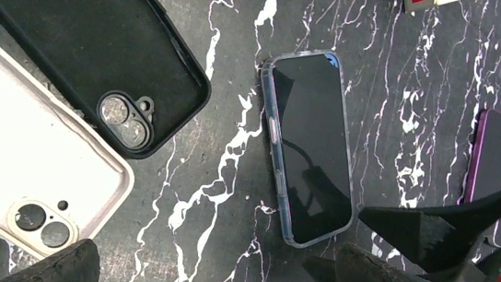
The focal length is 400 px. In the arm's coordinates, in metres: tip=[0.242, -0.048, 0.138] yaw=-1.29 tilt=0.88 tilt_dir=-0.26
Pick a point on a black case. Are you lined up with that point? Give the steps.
Black case: at (89, 25)
Where the gripper would land if it went straight down: (123, 204)
Gap right in the image ≈ -0.015 m
Gap up in the image ≈ 0.104 m
Image right, in the arm's axes = (cos(yaw), sin(yaw)) = (cos(-1.29), sin(-1.29)) = (0.277, -0.961)
Image up, in the arm's axes = (-sin(yaw), cos(yaw)) = (0.961, 0.277)
Move = gap right · image right + gap up · image up = -0.015 · (0.277, -0.961) + 0.104 · (0.961, 0.277) = (0.096, 0.043) m
New position = tip + move = (0.242, -0.048) + (0.096, 0.043) = (0.338, -0.005) m
Length of the move = √(0.096² + 0.043²) = 0.105 m
Lined up (within 0.02 m)? 0.105 ≥ 0.02, so no
